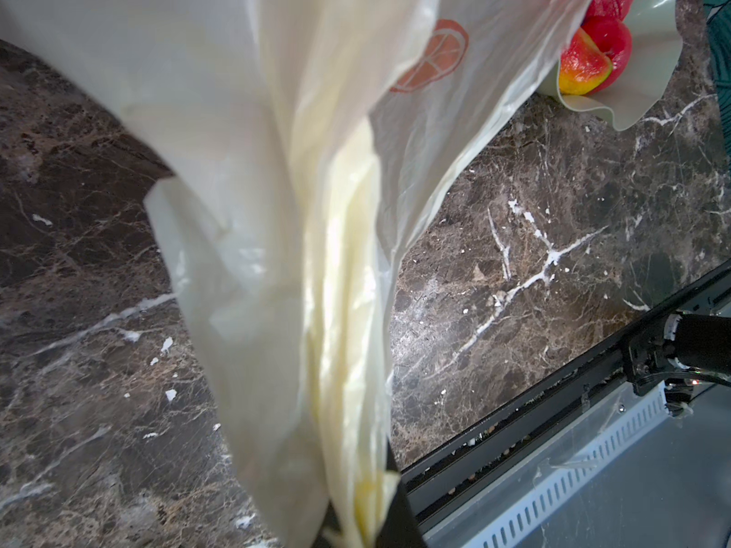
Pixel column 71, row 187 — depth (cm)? 18.3 centimeters.
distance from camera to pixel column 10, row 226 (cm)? 17.4 centimeters.
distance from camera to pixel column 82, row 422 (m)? 0.187 meters.
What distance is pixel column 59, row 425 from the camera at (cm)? 18.3 centimeters.
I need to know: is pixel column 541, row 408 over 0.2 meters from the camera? Yes.
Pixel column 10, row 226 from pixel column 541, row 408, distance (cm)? 44.1 centimeters.
